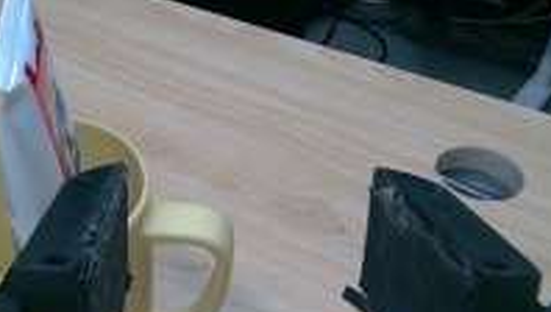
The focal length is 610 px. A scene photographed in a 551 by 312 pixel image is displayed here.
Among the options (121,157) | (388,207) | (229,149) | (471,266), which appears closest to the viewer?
(471,266)

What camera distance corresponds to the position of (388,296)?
9.7 cm

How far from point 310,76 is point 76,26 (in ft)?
0.681

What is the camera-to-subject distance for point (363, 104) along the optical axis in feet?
1.403

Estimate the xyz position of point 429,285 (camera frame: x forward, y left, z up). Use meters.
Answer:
(0.084, -0.021, -0.018)

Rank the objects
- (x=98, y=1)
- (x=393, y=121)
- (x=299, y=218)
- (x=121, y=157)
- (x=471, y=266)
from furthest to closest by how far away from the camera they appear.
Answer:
(x=98, y=1), (x=393, y=121), (x=299, y=218), (x=121, y=157), (x=471, y=266)

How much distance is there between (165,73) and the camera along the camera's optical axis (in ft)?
1.475

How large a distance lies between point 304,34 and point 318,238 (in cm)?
154.6

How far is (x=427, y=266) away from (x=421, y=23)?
6.258ft

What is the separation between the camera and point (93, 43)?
1.588ft

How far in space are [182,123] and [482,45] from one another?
5.163 ft

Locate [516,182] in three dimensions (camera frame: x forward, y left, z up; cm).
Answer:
(37.9, -14.1, -1.6)

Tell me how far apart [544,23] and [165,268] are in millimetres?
1803

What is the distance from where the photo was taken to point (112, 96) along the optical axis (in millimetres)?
425

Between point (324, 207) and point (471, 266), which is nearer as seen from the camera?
point (471, 266)

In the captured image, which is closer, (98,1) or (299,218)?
(299,218)

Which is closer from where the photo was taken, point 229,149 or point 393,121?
point 229,149

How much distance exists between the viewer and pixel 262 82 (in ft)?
1.459

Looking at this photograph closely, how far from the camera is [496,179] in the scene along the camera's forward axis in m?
0.390

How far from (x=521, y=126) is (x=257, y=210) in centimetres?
19.0

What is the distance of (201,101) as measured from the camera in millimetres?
423

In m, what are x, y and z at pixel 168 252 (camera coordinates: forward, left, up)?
(0.313, 0.057, -0.051)

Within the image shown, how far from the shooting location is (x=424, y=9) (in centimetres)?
167.6
